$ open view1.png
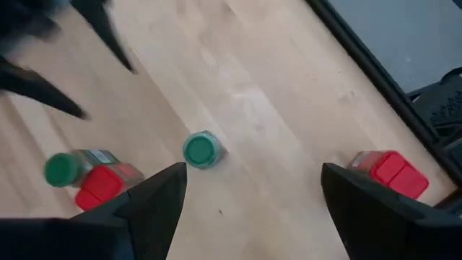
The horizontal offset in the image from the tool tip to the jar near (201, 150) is 49 mm to the left.
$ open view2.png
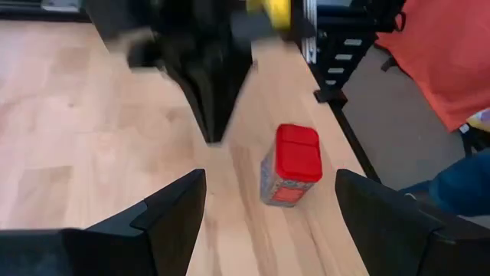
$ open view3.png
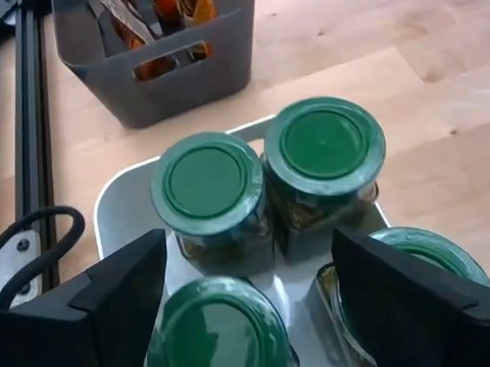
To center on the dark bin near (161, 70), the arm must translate left.
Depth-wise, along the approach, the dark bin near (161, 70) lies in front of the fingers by 155 mm.
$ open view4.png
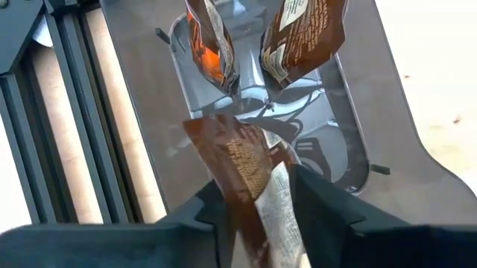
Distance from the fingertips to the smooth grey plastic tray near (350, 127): 110 mm.
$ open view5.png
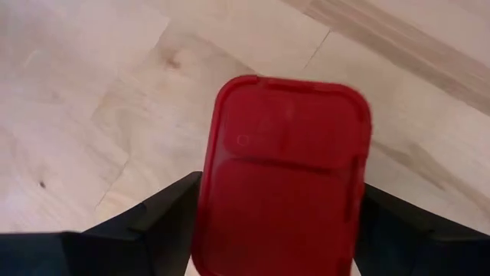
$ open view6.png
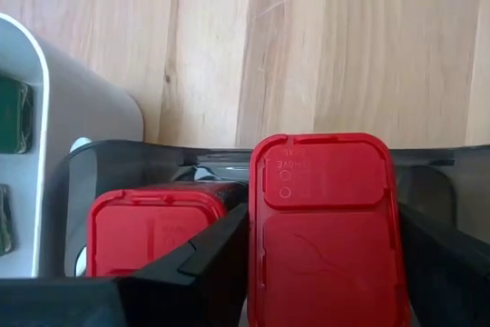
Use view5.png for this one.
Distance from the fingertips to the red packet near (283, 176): 33 mm.
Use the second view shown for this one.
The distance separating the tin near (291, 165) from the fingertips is 136 mm.
